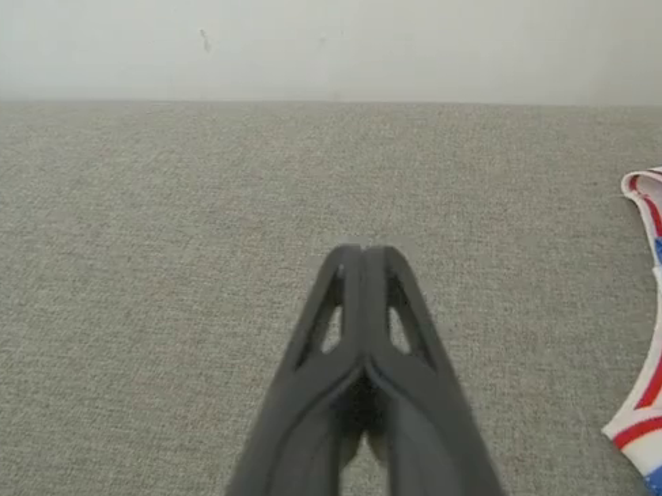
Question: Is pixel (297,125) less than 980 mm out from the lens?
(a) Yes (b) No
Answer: (a) Yes

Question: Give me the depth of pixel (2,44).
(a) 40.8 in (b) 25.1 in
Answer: (b) 25.1 in

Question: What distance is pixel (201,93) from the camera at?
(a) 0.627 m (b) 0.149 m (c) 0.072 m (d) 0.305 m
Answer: (a) 0.627 m

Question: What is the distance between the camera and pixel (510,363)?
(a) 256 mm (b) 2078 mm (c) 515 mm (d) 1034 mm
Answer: (a) 256 mm

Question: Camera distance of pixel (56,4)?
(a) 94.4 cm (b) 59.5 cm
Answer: (b) 59.5 cm

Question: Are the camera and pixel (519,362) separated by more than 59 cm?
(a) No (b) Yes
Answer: (a) No

